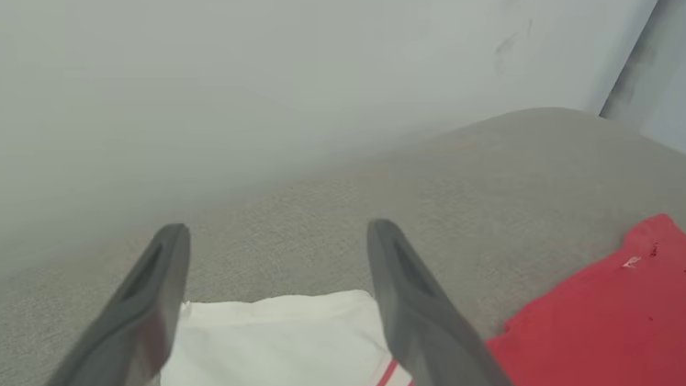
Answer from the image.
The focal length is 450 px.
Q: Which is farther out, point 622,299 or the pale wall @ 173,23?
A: pale wall @ 173,23
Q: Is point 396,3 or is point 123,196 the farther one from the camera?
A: point 396,3
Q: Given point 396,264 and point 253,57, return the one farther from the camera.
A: point 253,57
